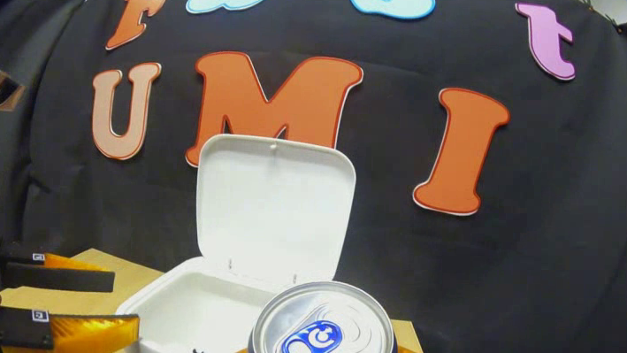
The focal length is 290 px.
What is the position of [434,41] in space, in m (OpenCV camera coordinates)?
(0.243, -0.335, 0.489)

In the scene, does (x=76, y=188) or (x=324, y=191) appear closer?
(x=324, y=191)

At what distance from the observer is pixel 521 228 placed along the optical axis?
529 mm

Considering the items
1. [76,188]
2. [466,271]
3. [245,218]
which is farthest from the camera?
[76,188]

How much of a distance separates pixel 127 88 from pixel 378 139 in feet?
2.148

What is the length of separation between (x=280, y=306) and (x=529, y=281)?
0.764m

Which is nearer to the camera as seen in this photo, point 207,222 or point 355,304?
point 355,304

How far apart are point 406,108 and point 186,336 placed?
579 mm

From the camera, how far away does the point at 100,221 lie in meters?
0.727

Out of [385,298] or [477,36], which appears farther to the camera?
[385,298]

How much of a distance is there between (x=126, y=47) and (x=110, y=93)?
0.158m

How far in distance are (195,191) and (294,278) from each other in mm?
405

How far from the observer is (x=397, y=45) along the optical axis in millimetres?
503

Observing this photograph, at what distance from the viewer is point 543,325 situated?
0.496 m

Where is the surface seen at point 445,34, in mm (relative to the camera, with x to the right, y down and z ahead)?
(269, -360, 482)

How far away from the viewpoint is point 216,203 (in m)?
0.347

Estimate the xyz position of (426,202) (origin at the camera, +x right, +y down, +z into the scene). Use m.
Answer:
(0.239, 0.055, 0.562)

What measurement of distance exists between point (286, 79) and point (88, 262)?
2.856 ft

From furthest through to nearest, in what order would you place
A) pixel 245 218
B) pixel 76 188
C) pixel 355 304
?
pixel 76 188 → pixel 245 218 → pixel 355 304

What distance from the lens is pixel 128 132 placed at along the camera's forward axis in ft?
2.073

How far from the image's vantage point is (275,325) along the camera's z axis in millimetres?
109

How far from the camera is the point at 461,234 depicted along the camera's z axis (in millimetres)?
561

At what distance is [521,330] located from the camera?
1.716 ft
